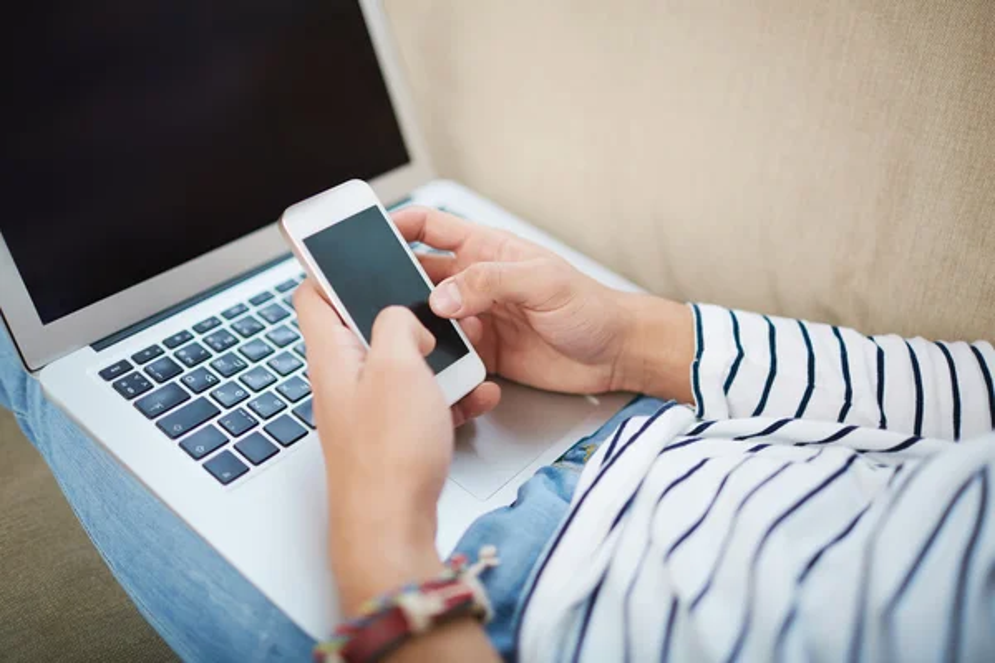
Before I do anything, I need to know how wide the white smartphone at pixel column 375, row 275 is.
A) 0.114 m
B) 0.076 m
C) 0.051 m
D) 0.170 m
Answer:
C
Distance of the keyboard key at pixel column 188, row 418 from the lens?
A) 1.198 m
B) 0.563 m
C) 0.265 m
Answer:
B
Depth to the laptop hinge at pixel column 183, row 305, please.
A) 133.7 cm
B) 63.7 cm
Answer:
B
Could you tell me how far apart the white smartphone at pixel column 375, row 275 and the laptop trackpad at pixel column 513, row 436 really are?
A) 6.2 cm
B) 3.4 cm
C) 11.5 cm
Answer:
C
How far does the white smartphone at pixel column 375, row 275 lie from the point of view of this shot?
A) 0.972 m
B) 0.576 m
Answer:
B
